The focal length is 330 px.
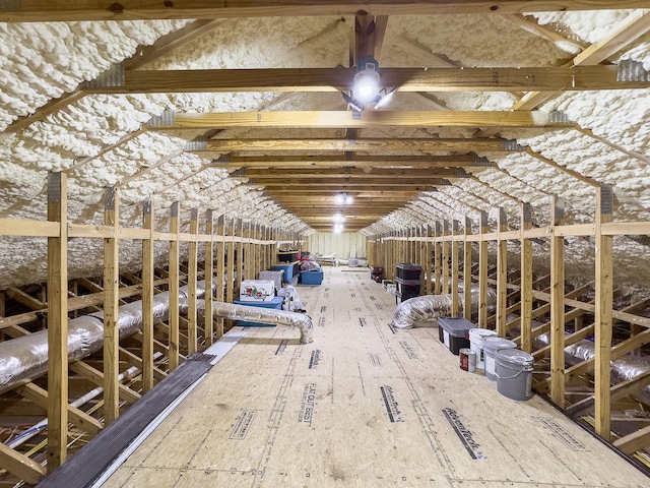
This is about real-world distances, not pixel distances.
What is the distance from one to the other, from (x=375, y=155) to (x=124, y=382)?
4.26m

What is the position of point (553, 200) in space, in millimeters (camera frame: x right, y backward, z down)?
(1839, -2684, -348)

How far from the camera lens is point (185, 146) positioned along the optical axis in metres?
2.61

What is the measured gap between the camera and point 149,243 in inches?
111

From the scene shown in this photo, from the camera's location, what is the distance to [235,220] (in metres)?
5.29

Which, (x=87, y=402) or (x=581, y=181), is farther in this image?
(x=87, y=402)

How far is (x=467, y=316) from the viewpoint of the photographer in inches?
181

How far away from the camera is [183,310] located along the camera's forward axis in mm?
4184

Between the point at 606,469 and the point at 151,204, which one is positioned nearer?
the point at 606,469

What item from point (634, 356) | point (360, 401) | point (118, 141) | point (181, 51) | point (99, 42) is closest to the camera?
point (99, 42)

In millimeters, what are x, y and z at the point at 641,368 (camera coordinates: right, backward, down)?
(2955, -3107, 1162)

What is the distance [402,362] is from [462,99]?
8.31 ft

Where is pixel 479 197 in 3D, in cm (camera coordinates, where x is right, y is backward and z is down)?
(185, -398, -55)

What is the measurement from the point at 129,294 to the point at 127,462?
2467mm

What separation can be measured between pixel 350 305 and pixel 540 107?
5.02 m

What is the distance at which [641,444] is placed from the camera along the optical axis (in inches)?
88.3

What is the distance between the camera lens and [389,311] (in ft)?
19.6

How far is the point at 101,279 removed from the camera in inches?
199

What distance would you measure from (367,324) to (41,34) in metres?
4.60

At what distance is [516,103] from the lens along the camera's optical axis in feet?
6.68

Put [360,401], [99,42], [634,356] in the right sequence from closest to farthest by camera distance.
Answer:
[99,42] → [360,401] → [634,356]

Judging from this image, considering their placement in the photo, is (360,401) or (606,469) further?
(360,401)

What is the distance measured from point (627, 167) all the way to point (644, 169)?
9cm
